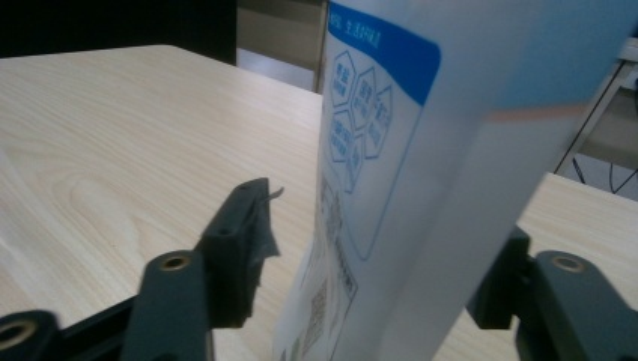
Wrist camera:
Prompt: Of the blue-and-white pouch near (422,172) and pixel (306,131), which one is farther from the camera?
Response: pixel (306,131)

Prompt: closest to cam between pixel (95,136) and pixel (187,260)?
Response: pixel (187,260)

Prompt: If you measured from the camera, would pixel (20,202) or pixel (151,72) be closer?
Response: pixel (20,202)

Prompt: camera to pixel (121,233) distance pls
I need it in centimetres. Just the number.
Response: 22

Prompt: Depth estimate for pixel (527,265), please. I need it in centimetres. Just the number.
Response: 7

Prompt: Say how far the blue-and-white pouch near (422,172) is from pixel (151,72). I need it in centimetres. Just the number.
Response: 54

